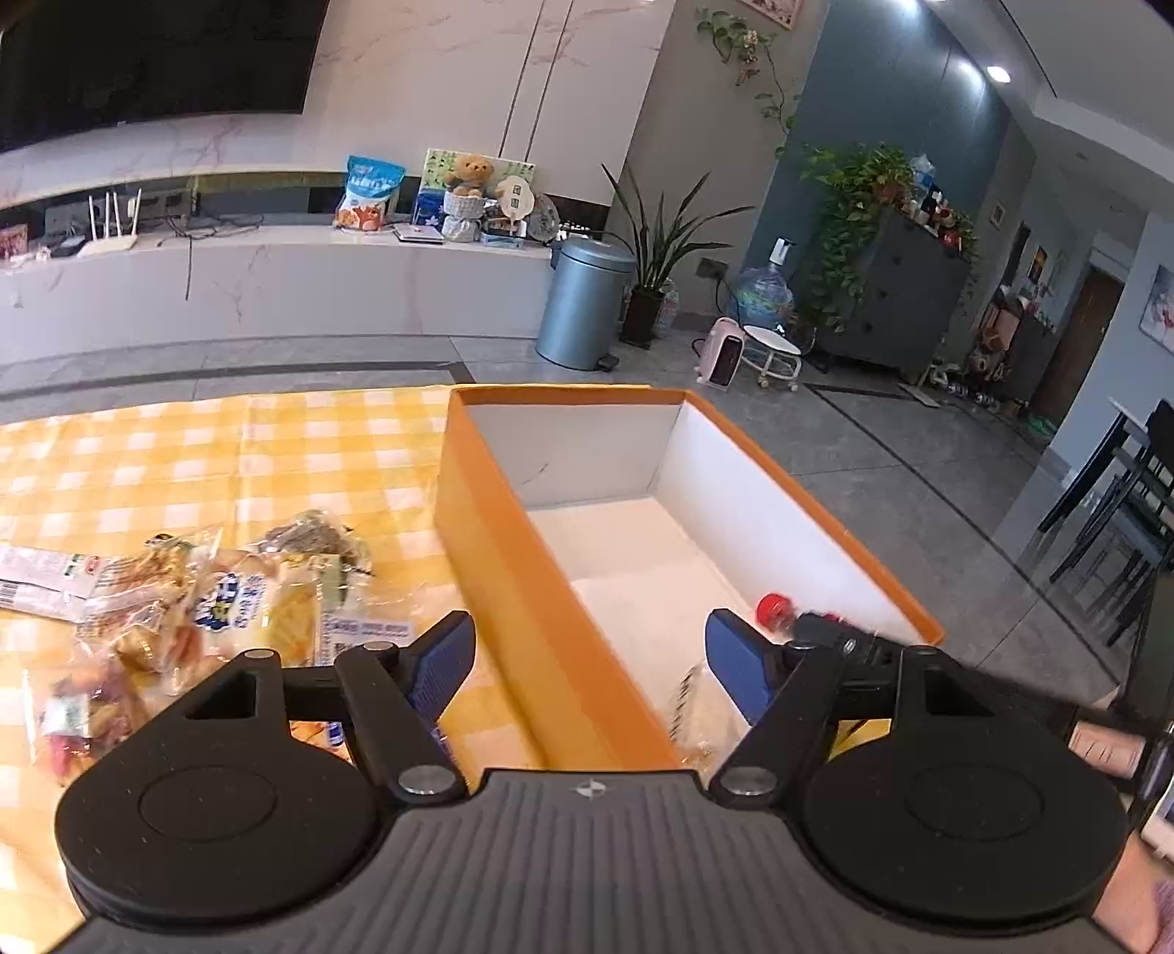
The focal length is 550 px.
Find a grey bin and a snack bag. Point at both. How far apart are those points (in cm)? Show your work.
Grey bin: at (593, 273), depth ≈ 155.7 cm
Snack bag: at (373, 180), depth ≈ 142.5 cm
Offset across the image ≈ 75.6 cm
Depth offset = 155.7 - 142.5 = 13.2 cm
Distance = sqrt(offset across the image^2 + depth offset^2) = sqrt(75.6^2 + 13.2^2) = 76.7 cm
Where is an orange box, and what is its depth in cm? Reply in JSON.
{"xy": [596, 518], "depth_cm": 46.4}
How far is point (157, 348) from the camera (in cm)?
119.8
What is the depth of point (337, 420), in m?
0.48
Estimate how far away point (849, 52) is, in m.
1.69
